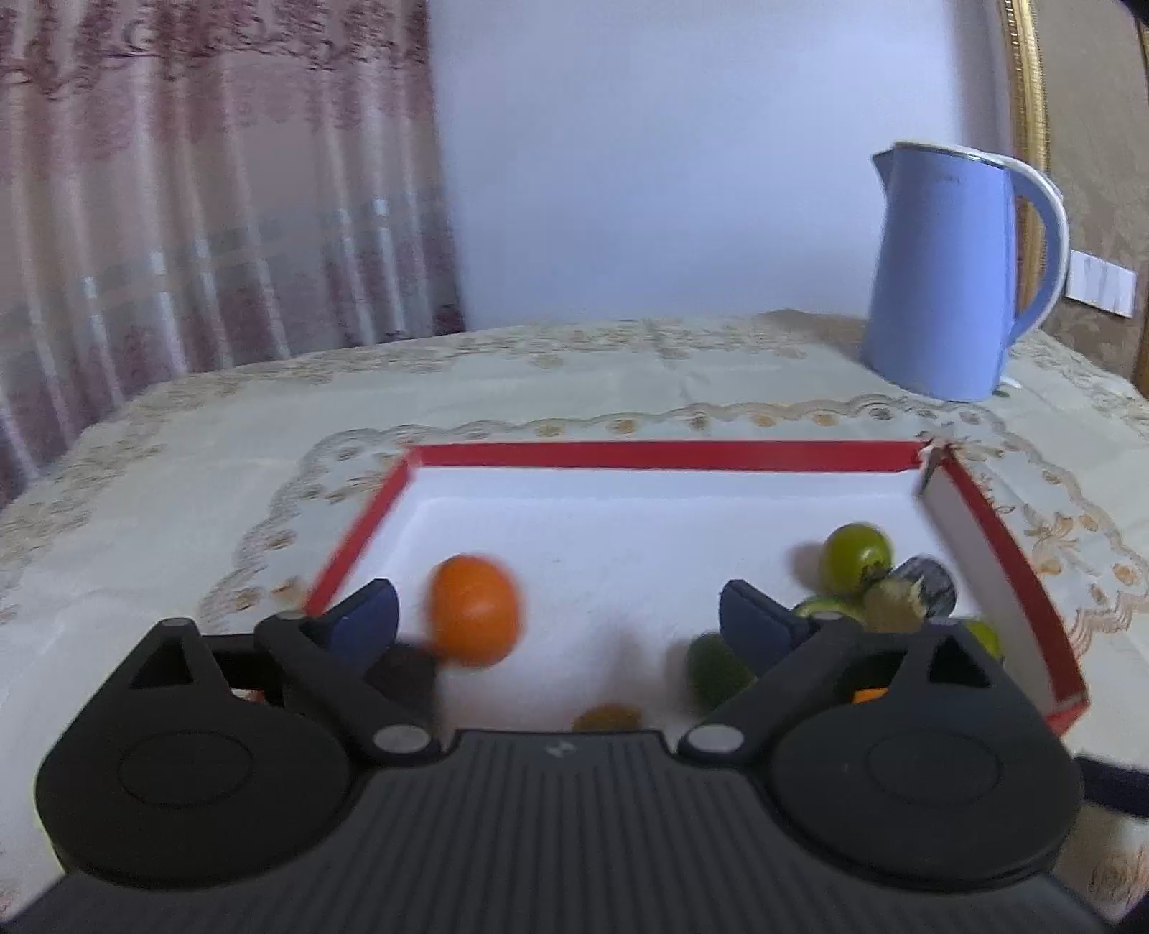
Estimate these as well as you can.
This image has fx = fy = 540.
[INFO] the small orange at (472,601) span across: 0.035 m
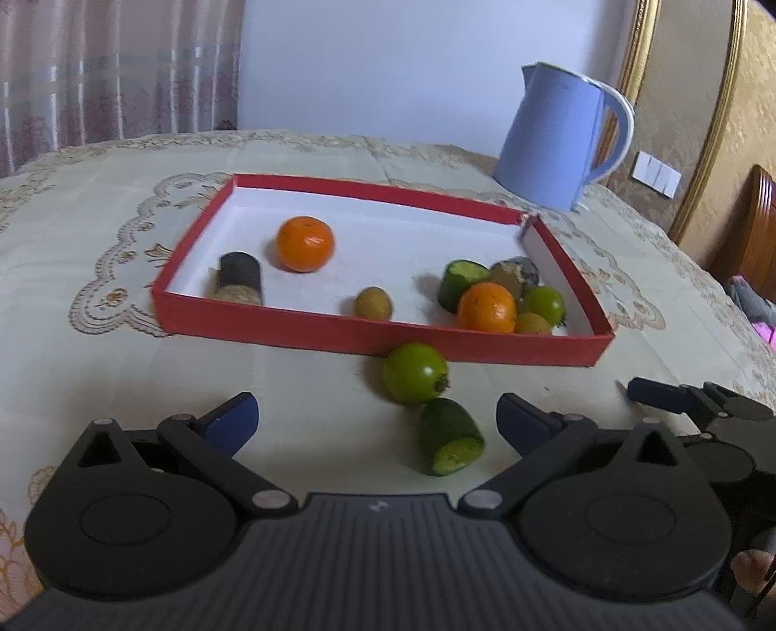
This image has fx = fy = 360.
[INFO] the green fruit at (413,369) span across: 0.033 m
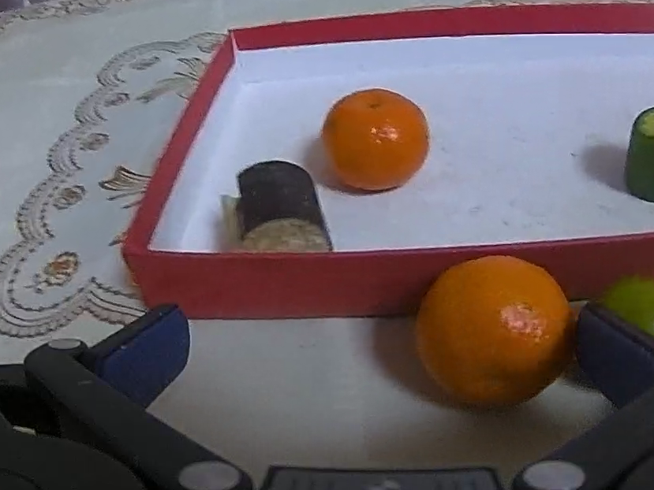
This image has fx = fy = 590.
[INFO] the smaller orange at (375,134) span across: 0.041 m
